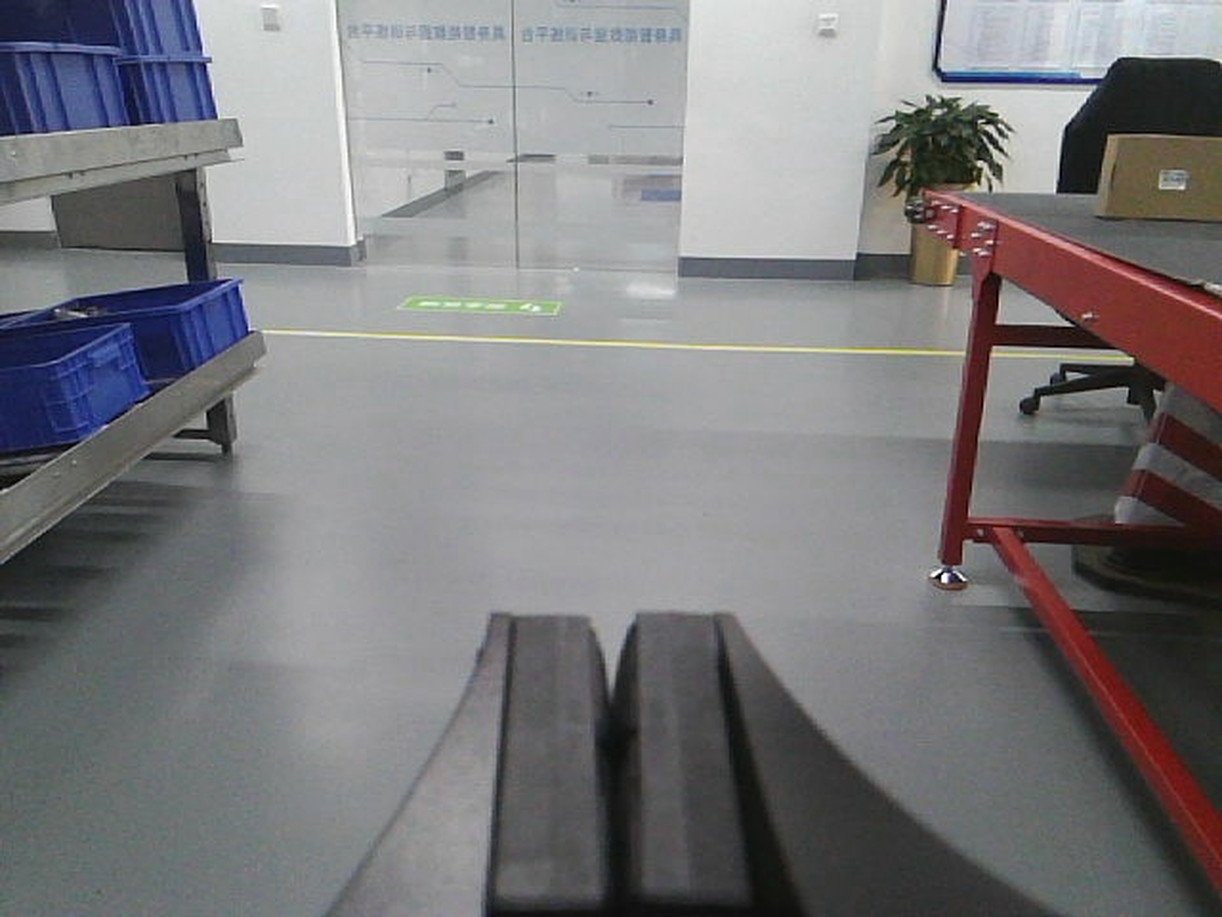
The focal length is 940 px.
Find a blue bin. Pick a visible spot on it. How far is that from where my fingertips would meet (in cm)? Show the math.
Where the fingertips would meet: pixel (613, 662), depth ≈ 12.0 cm
Blue bin: pixel (167, 86), depth ≈ 206.5 cm
Ahead = object depth − fingertip depth = 206.5 − 12.0 = 194.5 cm
Right of the fingertips ≈ -97.3 cm
Down from the fingertips ≈ -77.7 cm
Total distance = √(ahead² + right² + down²) = √(194.5² + (-97.3)² + (-77.7)²) = 230.9 cm
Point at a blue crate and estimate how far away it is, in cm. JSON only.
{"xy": [65, 381], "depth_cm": 175.7}
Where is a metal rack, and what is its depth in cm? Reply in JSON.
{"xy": [73, 161], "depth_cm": 168.3}
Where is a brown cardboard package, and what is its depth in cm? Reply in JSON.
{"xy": [1159, 176], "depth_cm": 169.9}
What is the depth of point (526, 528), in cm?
222.9
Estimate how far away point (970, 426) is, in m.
1.892
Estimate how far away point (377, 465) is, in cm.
258.0
